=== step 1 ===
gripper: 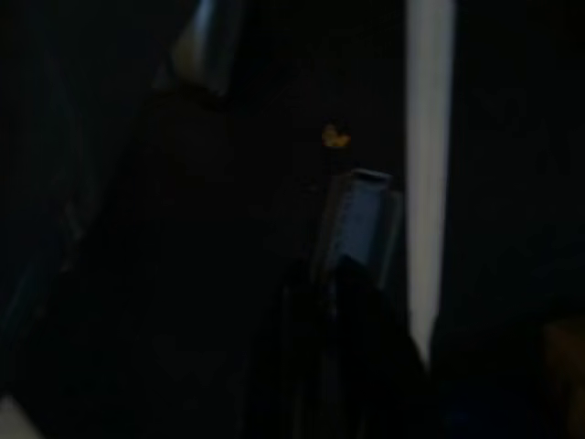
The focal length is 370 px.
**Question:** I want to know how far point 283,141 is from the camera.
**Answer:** ~56.7 centimetres.

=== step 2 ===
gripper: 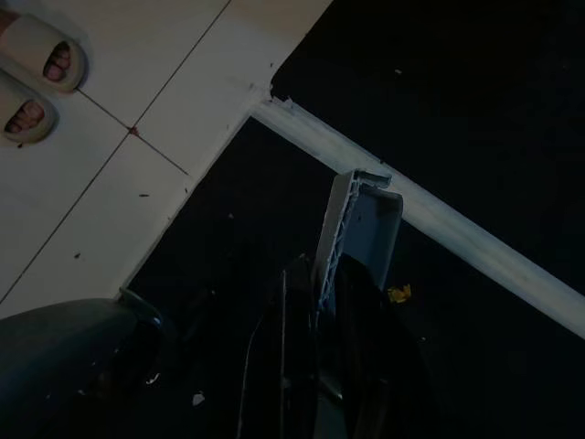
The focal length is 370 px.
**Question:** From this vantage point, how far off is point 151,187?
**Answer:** ~75.1 centimetres.

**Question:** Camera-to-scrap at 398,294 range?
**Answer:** ~66.9 centimetres.

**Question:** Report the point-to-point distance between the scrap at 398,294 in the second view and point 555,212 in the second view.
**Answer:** ~31.7 centimetres.

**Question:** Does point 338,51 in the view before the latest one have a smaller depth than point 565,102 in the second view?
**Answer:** Yes.

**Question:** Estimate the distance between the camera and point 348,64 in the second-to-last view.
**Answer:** ~52.9 centimetres.

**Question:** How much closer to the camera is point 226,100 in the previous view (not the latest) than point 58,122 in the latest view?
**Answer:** 26.1 centimetres.

